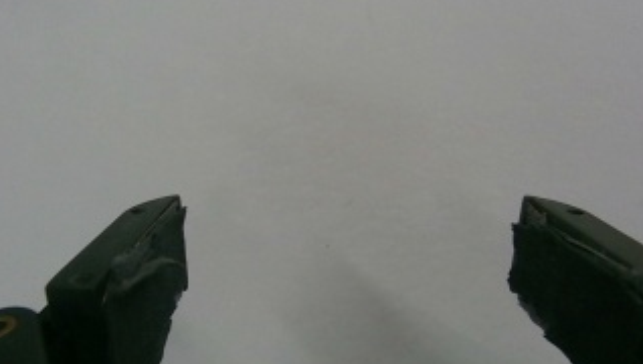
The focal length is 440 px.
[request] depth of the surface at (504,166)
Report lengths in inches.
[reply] 6.7
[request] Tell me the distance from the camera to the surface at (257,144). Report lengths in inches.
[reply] 6.6
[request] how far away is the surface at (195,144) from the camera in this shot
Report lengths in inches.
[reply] 6.5
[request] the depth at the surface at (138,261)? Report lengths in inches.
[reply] 3.0
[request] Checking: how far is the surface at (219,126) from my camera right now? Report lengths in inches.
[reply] 6.7
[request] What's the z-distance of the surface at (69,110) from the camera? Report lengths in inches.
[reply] 6.7
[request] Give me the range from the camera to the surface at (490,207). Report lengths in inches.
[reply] 6.3
